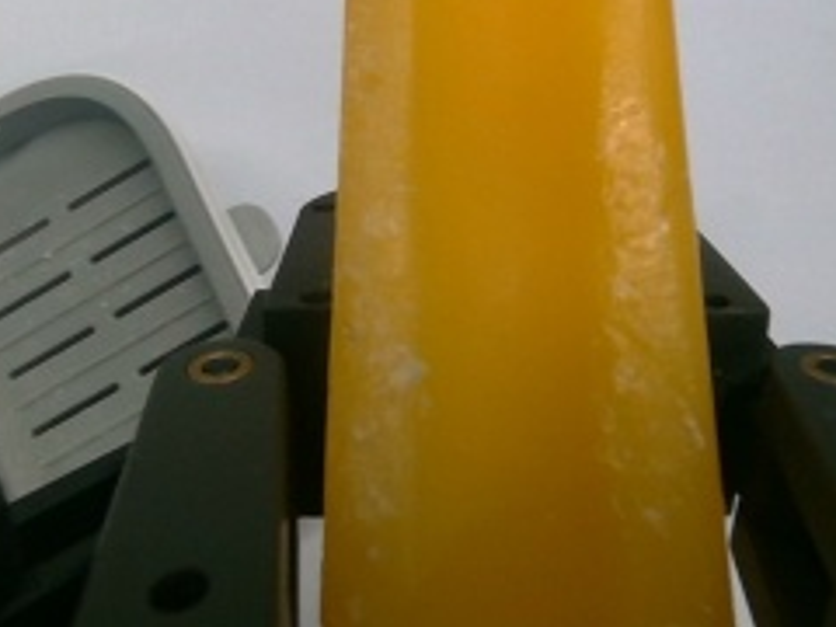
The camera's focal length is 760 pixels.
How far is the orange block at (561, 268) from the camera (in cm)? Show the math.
Physical span ≈ 3.7 cm
Opposite edges: (336, 268), (698, 268)
Span in pixels = 698 − 336 = 362 px
Depth = focal length × physical span ÷ span in pixels = 760 × 3.7 ÷ 362 = 7.8 cm
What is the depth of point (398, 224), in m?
0.076
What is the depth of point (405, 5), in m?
0.081
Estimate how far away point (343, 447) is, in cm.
7.2
